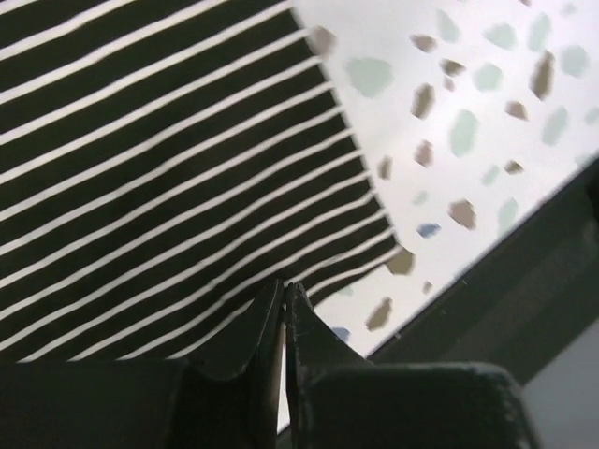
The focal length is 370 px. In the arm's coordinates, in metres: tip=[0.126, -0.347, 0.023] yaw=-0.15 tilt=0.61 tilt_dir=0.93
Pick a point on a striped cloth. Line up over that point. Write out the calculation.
Striped cloth: at (182, 167)
Going straight down, the gripper lands at: (277, 274)
Offset right in the image ≈ -0.036 m
Offset up in the image ≈ 0.048 m
Image right, in the arm's axes = (cos(yaw), sin(yaw)) = (cos(-0.15), sin(-0.15)) = (0.989, -0.149)
Image up, in the arm's axes = (-sin(yaw), cos(yaw)) = (0.149, 0.989)
Move = offset right · image right + offset up · image up = -0.036 · (0.989, -0.149) + 0.048 · (0.149, 0.989) = (-0.028, 0.053) m
New position = tip + move = (0.126, -0.347) + (-0.028, 0.053) = (0.098, -0.294) m
Length of the move = √((-0.028)² + 0.053²) = 0.060 m
Lined up before moving (within 0.02 m)? 0.060 ≥ 0.02, so no
